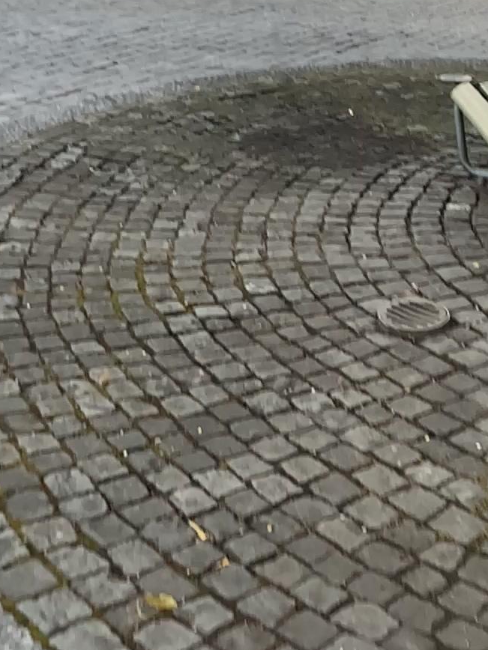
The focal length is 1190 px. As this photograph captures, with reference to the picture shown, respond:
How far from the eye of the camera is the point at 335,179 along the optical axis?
14.9 feet

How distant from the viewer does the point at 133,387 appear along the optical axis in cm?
291

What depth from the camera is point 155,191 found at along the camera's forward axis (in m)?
4.34

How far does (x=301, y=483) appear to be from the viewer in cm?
254

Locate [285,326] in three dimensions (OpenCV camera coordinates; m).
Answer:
(0.11, 0.00, 3.28)

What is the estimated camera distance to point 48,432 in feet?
8.78

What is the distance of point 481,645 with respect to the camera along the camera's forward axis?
206cm

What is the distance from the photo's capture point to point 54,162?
458 cm

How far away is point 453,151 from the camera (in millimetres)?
4893

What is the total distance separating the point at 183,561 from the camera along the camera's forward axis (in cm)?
225
